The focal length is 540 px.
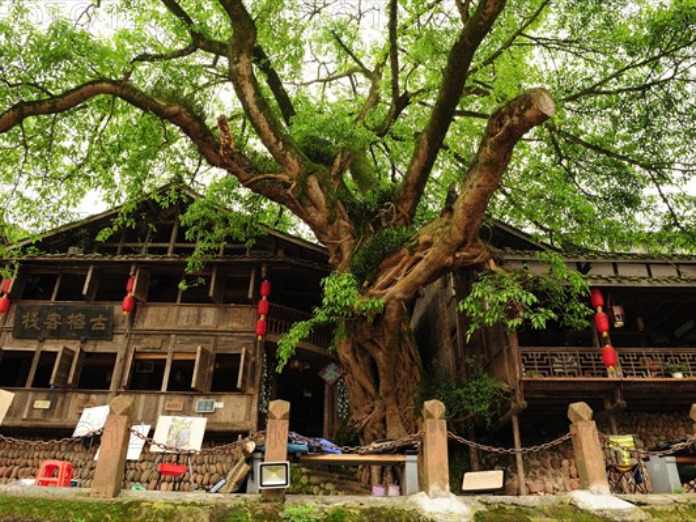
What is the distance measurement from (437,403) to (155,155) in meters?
9.59

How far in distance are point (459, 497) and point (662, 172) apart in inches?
404

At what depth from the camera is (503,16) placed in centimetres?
1376

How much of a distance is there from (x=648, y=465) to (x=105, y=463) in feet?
27.4

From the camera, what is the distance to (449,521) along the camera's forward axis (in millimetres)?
6462

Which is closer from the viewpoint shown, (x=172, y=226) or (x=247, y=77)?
(x=247, y=77)

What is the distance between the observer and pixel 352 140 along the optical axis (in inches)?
501

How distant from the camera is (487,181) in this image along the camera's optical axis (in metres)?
9.28

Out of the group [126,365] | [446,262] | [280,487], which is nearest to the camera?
[280,487]

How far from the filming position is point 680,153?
42.9ft

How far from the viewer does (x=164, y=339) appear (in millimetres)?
16031

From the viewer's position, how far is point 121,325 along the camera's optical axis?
16.3 m

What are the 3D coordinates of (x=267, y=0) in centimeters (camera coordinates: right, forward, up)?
(-192, 1285, 623)

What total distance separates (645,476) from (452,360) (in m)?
5.22

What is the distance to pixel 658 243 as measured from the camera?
13.9m

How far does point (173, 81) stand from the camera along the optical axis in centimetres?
1173

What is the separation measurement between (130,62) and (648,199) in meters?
12.9

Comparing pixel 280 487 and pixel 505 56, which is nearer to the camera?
pixel 280 487

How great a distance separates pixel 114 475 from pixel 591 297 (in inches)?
439

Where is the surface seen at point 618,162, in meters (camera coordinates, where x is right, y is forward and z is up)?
(6.85, 13.49, 2.49)

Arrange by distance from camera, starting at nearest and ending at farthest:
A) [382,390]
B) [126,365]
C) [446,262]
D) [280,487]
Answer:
1. [280,487]
2. [446,262]
3. [382,390]
4. [126,365]

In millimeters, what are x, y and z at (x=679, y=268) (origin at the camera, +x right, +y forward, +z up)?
(8844, 14180, -208)

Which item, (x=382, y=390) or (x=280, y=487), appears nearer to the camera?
(x=280, y=487)
